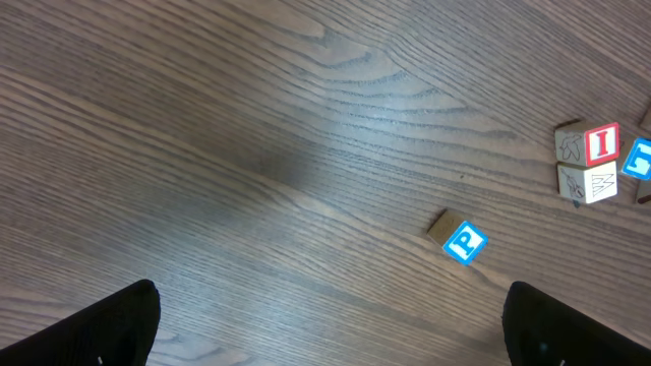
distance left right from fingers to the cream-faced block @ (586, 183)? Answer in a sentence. Lining my fingers up with the cream-faced block @ (586, 183) takes a sideways move of 218 mm to the right.
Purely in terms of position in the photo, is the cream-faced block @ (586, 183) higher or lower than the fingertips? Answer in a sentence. In the photo, the cream-faced block @ (586, 183) appears higher than the fingertips.
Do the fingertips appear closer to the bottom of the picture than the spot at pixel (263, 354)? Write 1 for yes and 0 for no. 0.
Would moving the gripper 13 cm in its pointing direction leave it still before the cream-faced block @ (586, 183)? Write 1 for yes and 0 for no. 1
